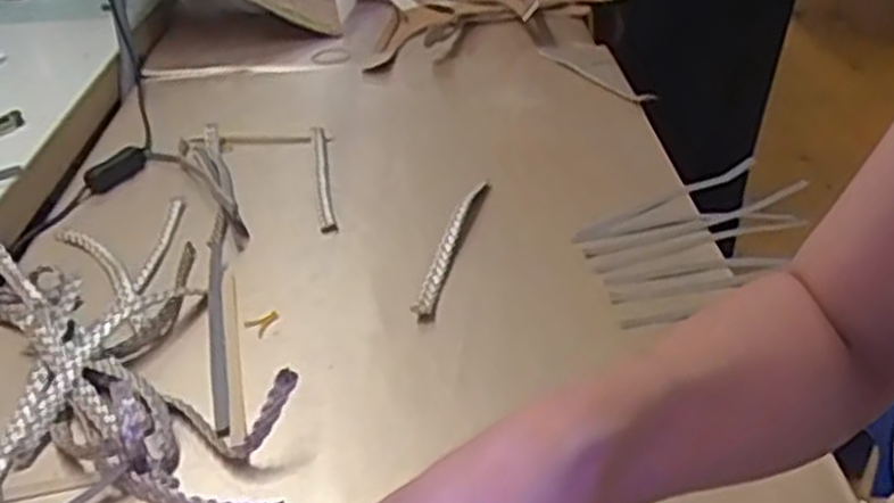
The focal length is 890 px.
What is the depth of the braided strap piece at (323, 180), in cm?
77.3
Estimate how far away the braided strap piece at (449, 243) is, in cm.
66.5
